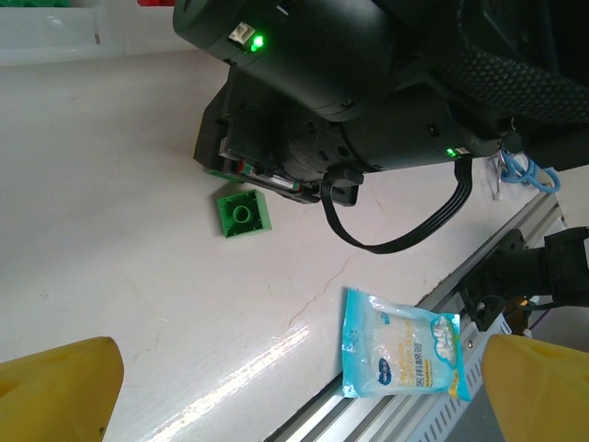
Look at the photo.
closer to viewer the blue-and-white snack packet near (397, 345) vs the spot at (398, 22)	the spot at (398, 22)
